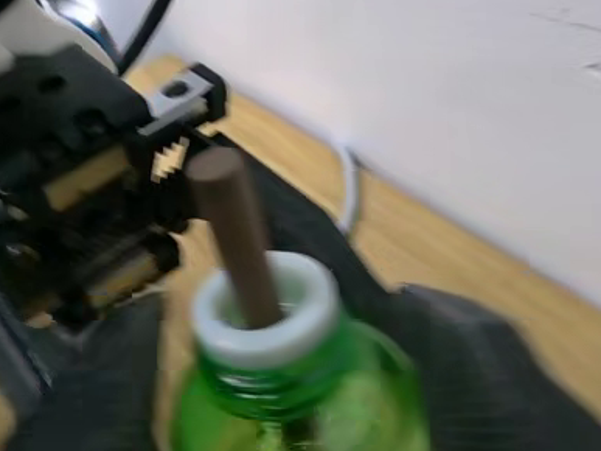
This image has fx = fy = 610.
For my depth test, please say which of the surface at [429, 433] and the surface at [159, 154] is the farther object.
the surface at [159, 154]
Guess how far the surface at [179, 218] is from the lens.
approx. 15.0cm
In this picture, how far from the camera is the surface at [59, 263]?
approx. 12.9cm
